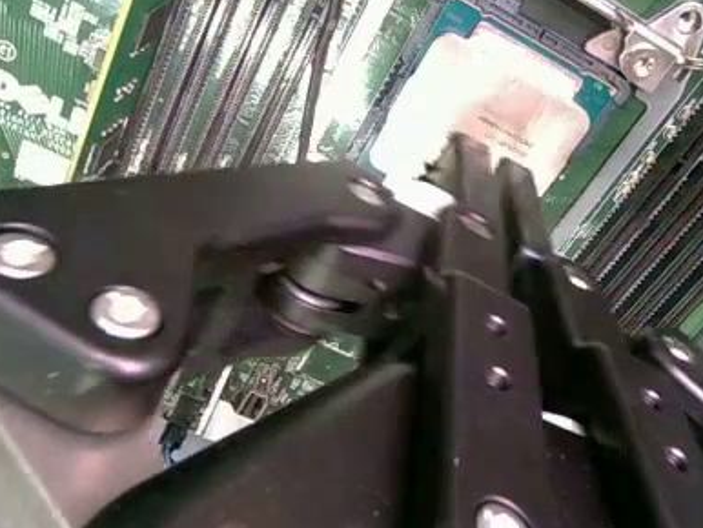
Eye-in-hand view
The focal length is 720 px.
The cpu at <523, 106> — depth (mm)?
166 mm

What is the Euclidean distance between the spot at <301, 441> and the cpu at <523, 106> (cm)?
11.7 cm

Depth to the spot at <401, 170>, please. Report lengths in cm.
18.0 cm

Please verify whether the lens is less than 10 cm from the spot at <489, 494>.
yep

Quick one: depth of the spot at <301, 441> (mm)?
74 mm

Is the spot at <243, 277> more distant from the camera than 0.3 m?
nope

